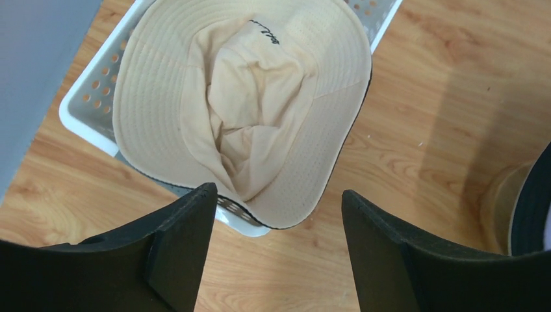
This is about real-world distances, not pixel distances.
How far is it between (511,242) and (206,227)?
0.801 ft

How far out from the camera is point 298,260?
31.2cm

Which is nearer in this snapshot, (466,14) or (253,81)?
(253,81)

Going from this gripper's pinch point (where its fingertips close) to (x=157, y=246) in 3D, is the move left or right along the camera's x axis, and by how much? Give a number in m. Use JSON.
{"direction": "left", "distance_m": 0.034}

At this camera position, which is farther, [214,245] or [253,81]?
[214,245]

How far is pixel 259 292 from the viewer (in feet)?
1.001

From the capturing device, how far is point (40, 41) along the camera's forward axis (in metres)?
0.309

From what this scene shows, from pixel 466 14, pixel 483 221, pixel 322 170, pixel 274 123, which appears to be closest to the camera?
pixel 322 170

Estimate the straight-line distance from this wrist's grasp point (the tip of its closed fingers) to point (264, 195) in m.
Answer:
0.098

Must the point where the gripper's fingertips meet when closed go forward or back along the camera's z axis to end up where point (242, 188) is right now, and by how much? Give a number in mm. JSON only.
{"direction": "forward", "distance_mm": 107}

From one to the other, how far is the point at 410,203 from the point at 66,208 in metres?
0.391

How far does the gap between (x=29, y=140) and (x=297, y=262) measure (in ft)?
1.103

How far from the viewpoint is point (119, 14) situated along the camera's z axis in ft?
1.128

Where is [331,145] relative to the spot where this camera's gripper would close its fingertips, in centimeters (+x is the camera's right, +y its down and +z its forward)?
(4.1, -2.9, 7.0)

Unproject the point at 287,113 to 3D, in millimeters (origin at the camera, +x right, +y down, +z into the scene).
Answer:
(7, -44, 272)

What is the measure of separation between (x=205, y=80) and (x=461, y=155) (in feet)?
1.025

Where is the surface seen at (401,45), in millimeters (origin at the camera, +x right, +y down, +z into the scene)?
(154, -144, 355)

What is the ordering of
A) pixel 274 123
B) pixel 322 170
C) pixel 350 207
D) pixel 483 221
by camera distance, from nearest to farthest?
1. pixel 350 207
2. pixel 322 170
3. pixel 274 123
4. pixel 483 221

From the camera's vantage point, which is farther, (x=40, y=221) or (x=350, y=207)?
(x=40, y=221)

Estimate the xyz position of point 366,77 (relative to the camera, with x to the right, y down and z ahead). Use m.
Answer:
(0.073, -0.068, 0.236)

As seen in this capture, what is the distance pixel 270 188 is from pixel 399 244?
6.84 inches

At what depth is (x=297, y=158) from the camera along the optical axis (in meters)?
0.245

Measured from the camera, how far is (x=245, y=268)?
30.8cm

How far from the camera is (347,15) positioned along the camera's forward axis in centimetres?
27.9

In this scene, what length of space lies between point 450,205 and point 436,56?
187 mm

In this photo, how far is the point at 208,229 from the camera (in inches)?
5.31

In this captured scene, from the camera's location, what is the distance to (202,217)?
0.123 m
